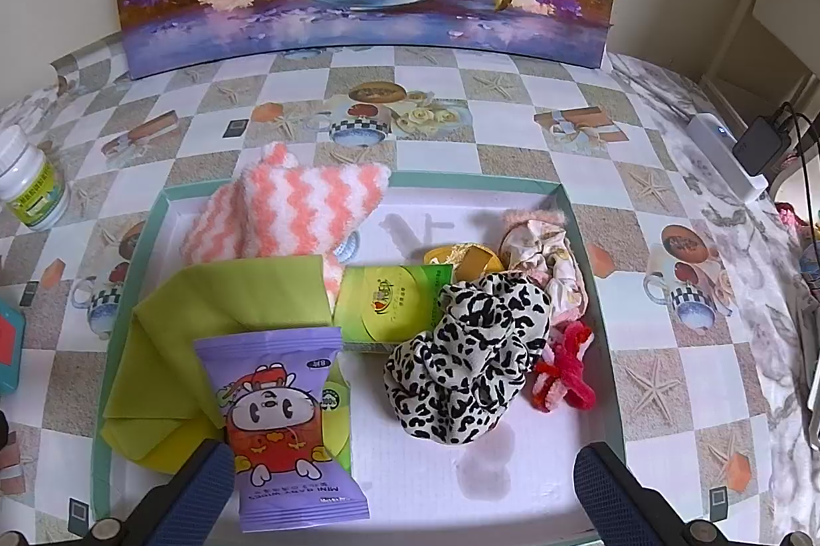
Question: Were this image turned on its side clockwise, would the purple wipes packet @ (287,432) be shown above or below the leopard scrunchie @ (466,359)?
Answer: Above.

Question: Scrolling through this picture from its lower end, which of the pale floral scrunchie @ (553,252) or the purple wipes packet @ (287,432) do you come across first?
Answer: The purple wipes packet.

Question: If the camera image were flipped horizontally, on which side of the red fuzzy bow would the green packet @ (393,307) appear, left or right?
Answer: Right.

